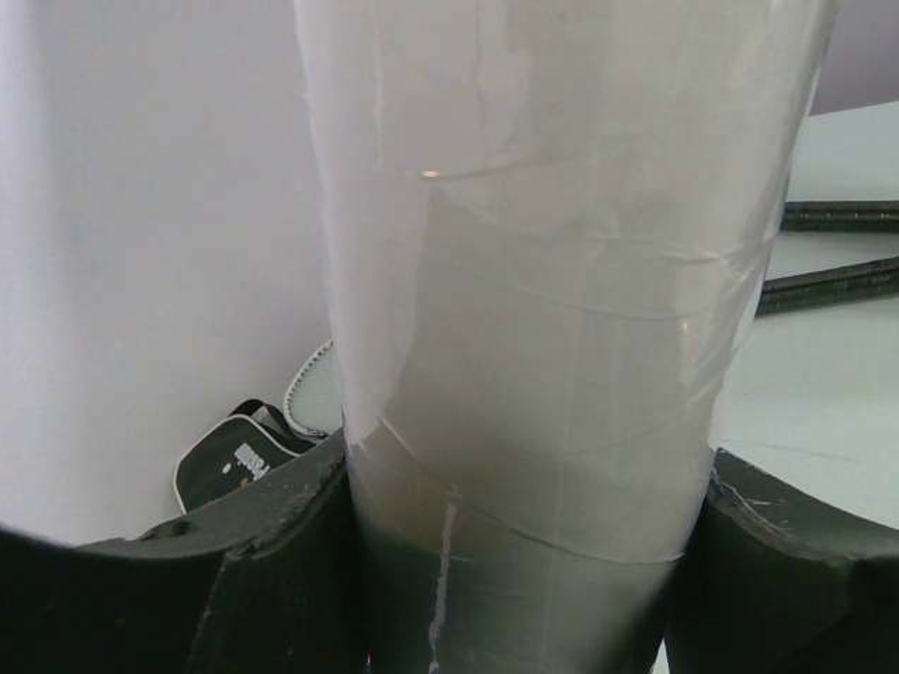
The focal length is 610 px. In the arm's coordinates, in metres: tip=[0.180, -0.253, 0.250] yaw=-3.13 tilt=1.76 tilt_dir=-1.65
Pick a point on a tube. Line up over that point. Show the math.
Tube: at (538, 281)
Going straight down, the gripper lands: below the image
Gap right in the image ≈ 0.033 m
Gap up in the image ≈ -0.056 m, ignoring height (the point only appears above the landing spot because of the viewpoint)
Image right, in the arm's axes = (cos(yaw), sin(yaw)) = (cos(-3.13), sin(-3.13)) = (-1.000, -0.012)
Image up, in the arm's axes = (-sin(yaw), cos(yaw)) = (0.012, -1.000)
Move = gap right × image right + gap up × image up = 0.033 × (-1.000, -0.012) + (-0.056) × (0.012, -1.000) = (-0.034, 0.056) m
New position = tip + move = (0.180, -0.253) + (-0.034, 0.056) = (0.146, -0.197) m
Distance to move = √((-0.034)² + 0.056²) = 0.066 m
Lined up before moving (within 0.02 m)? 0.066 ≥ 0.02, so no
